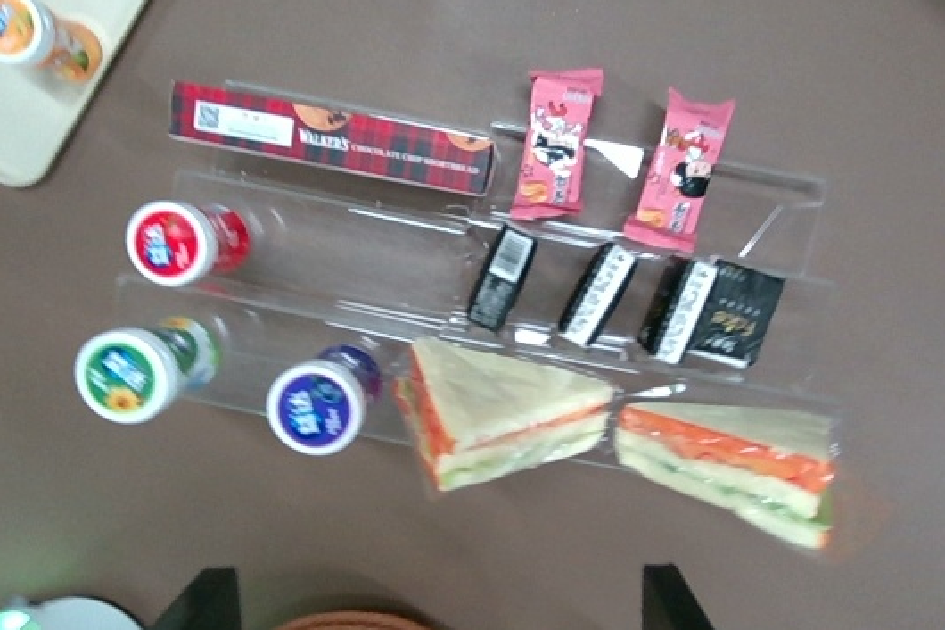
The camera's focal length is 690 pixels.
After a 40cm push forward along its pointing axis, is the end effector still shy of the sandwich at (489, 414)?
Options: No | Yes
No
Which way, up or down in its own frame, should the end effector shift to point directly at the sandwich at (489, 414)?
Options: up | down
down
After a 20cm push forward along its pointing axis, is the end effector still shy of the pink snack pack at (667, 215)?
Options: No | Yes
Yes
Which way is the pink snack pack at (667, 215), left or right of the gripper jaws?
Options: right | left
right
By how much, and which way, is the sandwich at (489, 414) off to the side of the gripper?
Right 0.8cm.
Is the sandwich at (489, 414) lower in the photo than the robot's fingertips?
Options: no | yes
no
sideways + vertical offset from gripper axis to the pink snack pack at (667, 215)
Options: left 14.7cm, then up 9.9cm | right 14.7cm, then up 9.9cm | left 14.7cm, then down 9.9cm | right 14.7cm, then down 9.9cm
right 14.7cm, then up 9.9cm
